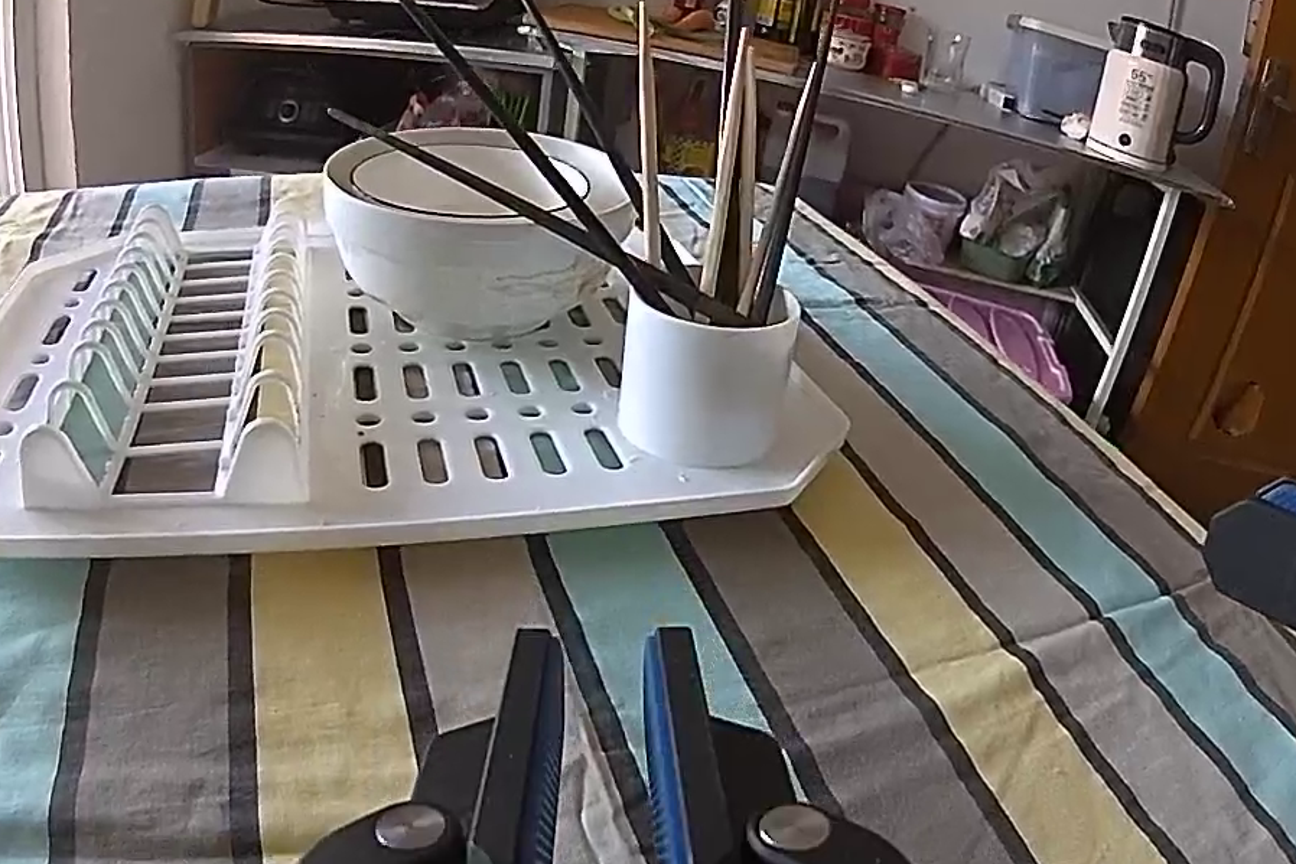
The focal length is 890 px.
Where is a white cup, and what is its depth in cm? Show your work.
Position in the image: (706, 388)
Opposite edges: (622, 368), (788, 383)
Apparent size = √((788 - 622)² + (383 - 368)²) = 167 px
Physical size ≈ 6.5 cm
Distance from the camera = focal length × physical size / apparent size = 890 × 6.5 / 167 = 34.6 cm
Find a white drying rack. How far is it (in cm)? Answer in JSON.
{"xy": [160, 388], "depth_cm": 35.5}
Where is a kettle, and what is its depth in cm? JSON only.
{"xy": [1139, 103], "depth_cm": 115.4}
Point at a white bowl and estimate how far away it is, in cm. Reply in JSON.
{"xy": [425, 245], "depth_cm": 36.4}
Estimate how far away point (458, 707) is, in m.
0.246
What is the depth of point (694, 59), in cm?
126.0
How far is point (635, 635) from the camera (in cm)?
28.0
